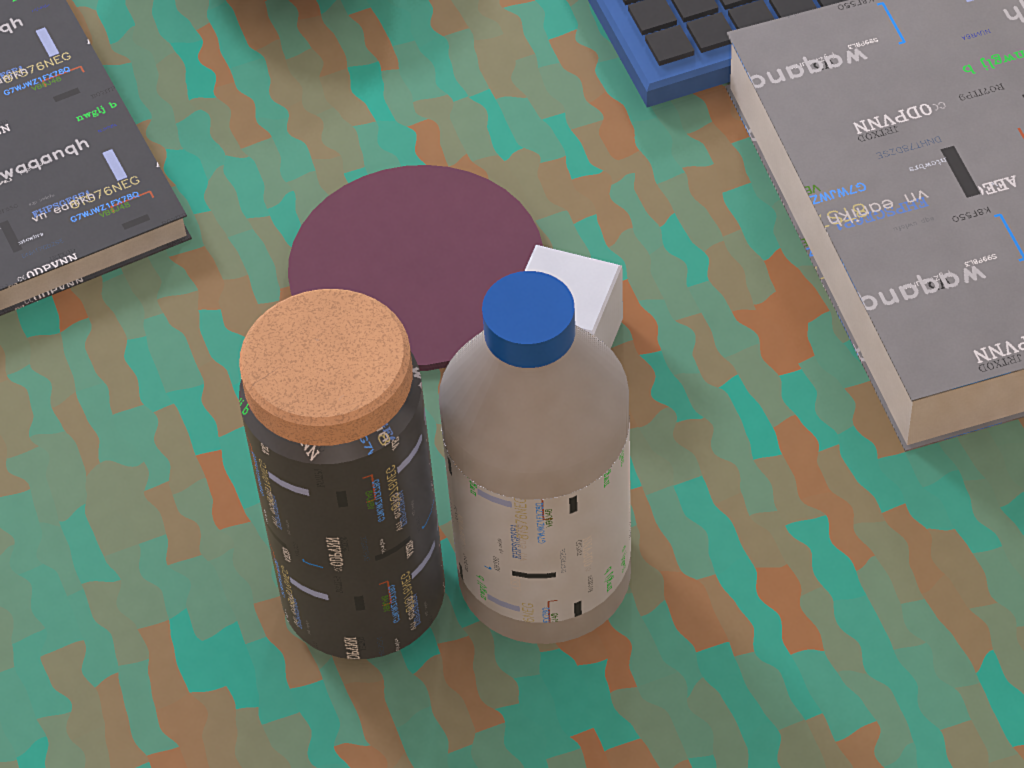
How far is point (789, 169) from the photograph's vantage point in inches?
42.55

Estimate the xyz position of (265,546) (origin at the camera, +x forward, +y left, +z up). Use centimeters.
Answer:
(101.1, 9.2, -6.1)

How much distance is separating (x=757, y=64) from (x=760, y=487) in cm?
18.8

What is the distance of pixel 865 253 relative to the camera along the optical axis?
1039 mm

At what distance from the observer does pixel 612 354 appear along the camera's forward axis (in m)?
0.917

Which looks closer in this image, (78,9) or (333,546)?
(333,546)

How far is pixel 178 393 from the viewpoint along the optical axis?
1055 mm

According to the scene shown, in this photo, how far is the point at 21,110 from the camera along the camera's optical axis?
1.126 meters

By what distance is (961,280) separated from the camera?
1.029 metres

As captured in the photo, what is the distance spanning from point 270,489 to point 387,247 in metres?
0.210

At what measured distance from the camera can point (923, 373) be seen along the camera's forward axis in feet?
3.295

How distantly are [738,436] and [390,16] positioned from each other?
10.49 inches

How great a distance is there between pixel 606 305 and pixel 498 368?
6.10 inches

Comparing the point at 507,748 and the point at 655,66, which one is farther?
the point at 655,66

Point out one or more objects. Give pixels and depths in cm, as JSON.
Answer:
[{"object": "coaster", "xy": [417, 250], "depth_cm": 108.8}]

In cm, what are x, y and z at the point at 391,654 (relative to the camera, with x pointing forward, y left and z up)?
(98.1, 4.4, -9.8)

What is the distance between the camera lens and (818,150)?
1.071 metres

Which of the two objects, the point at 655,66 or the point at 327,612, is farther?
the point at 655,66
